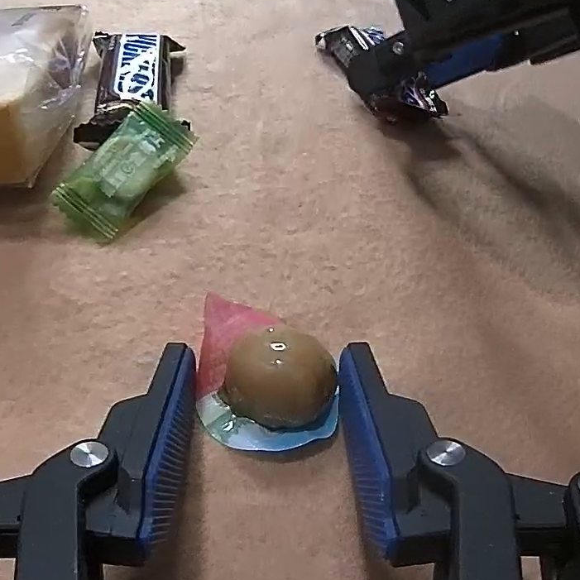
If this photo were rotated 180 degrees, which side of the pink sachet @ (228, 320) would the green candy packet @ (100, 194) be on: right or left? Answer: right
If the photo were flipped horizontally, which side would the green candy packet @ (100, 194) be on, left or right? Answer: right
